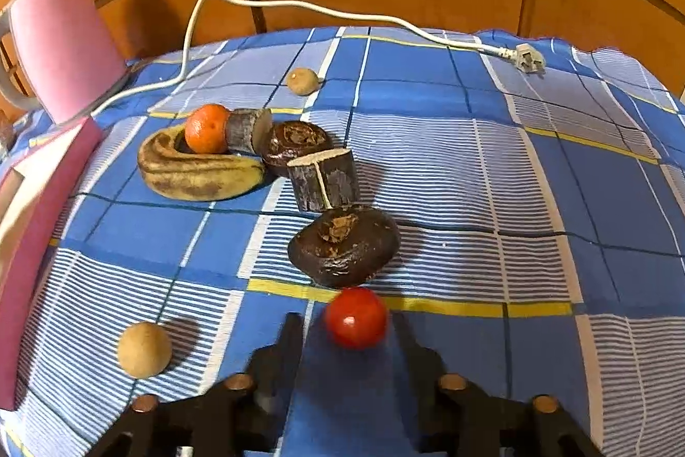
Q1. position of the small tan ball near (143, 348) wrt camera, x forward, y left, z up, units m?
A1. (0.112, 0.087, -0.049)

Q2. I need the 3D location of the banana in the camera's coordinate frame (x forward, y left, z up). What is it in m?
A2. (0.172, 0.100, 0.037)

